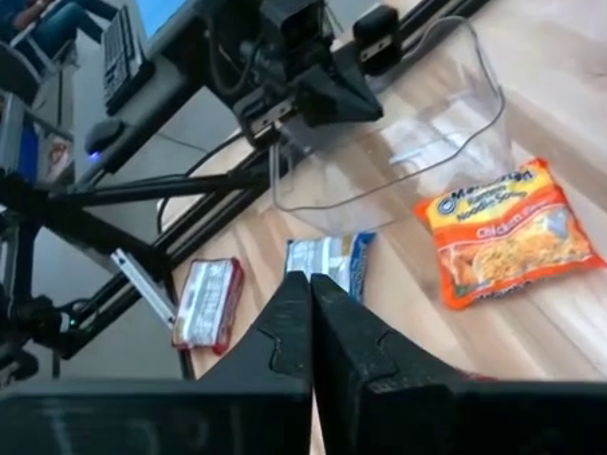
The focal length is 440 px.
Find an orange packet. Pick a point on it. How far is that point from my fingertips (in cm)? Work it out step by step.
Where the fingertips would meet: pixel (309, 292), depth ≈ 10.9 cm
Orange packet: pixel (513, 233), depth ≈ 39.4 cm
Ahead = object depth − fingertip depth = 39.4 − 10.9 = 28.5 cm
Right of the fingertips ≈ 21.4 cm
Down from the fingertips ≈ -0.5 cm
Total distance = √(ahead² + right² + down²) = √(28.5² + 21.4² + (-0.5)²) = 35.6 cm
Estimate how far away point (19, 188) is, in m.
0.537
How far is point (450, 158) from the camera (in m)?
0.489
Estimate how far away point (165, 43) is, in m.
0.842
